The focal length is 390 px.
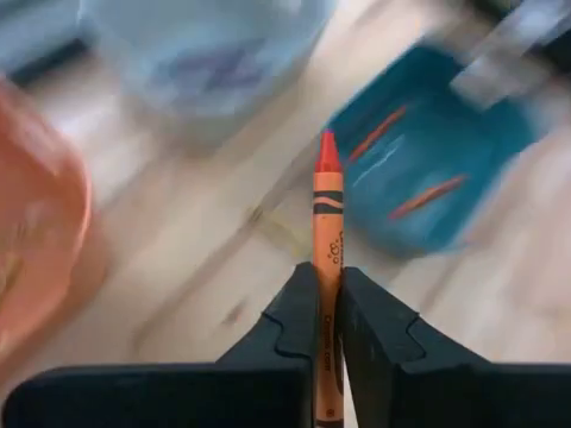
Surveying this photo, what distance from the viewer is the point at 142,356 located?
28.7 centimetres

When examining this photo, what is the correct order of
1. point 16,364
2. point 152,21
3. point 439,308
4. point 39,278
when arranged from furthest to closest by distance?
point 152,21, point 439,308, point 39,278, point 16,364

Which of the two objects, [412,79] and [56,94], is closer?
[56,94]

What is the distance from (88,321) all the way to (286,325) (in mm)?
271

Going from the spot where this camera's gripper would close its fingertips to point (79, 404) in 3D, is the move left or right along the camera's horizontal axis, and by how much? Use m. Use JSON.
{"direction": "left", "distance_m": 0.032}

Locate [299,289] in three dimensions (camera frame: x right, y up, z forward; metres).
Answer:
(0.003, -0.017, 0.089)

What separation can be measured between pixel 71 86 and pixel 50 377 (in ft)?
1.299

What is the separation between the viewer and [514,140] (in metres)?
0.371

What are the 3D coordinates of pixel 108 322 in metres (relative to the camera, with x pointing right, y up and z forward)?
(-0.133, -0.082, 0.292)

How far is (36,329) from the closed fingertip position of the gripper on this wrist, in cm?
21.1

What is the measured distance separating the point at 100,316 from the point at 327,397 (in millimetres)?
252

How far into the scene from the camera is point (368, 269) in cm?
34.3

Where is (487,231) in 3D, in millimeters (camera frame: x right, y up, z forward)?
(203, -17, 380)

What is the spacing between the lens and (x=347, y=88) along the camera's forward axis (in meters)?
0.419

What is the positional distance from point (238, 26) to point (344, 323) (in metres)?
0.407

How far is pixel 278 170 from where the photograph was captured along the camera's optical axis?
0.366m

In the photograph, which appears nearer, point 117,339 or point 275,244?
point 117,339

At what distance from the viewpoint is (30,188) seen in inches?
12.39

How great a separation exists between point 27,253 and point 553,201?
504 mm

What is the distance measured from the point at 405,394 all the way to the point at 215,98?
364 mm

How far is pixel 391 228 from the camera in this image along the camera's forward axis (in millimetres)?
292

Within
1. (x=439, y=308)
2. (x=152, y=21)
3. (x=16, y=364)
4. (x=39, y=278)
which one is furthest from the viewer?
(x=152, y=21)

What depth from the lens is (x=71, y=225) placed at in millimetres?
310

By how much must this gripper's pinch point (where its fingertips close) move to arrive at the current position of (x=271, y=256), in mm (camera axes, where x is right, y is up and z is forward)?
(-24, -16, 224)

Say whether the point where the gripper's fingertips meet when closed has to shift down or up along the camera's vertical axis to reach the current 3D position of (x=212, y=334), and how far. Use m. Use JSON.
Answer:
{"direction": "down", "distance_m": 0.074}

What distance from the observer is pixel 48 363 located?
0.905ft

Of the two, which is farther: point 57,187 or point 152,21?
point 152,21
